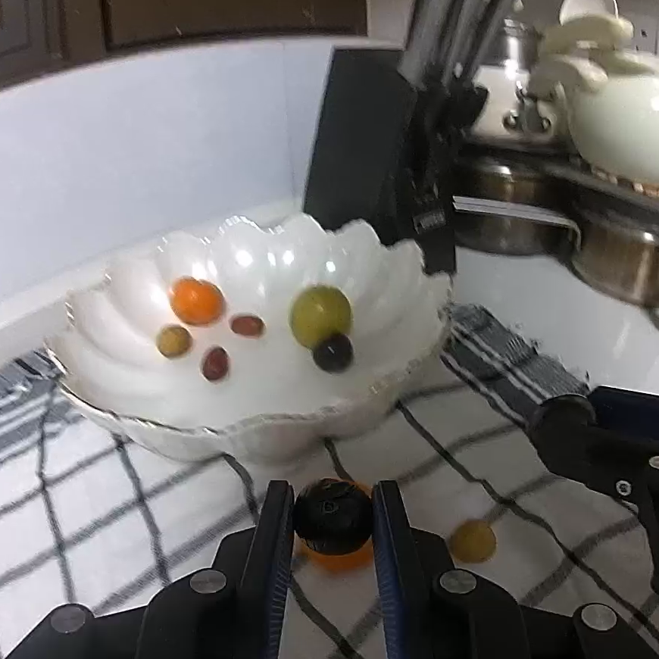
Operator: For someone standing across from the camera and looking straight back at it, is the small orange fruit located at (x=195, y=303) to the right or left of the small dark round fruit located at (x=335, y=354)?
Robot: right
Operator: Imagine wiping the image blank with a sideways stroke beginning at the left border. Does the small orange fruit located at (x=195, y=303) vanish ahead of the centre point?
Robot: yes
